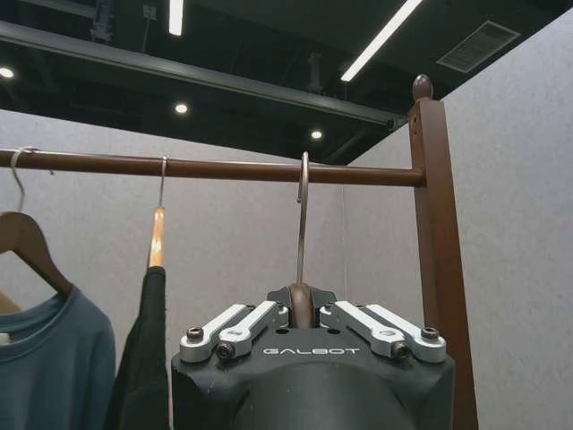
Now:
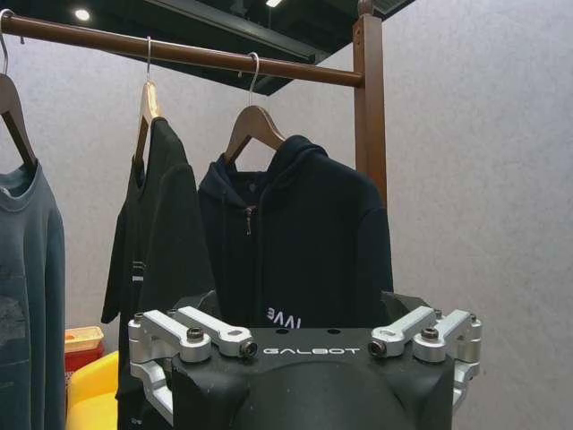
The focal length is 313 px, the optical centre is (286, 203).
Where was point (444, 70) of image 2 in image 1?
[548, 131]
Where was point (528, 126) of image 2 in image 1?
out of view
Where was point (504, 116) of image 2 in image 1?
out of view
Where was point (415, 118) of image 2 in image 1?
[514, 190]
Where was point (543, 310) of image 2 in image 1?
out of view
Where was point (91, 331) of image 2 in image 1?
out of view
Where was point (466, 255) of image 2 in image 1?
out of view
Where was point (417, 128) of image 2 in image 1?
[518, 202]
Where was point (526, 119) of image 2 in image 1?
out of view
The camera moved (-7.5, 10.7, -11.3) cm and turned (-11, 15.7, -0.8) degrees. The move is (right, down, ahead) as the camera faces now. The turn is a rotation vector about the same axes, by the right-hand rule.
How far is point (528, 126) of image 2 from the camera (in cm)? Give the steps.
Same point in image 1: out of view, so can't triangulate
Depth by eye ≈ 98.8 cm
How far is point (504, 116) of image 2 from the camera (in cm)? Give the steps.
Same point in image 1: out of view, so can't triangulate
Depth by eye ≈ 104.8 cm
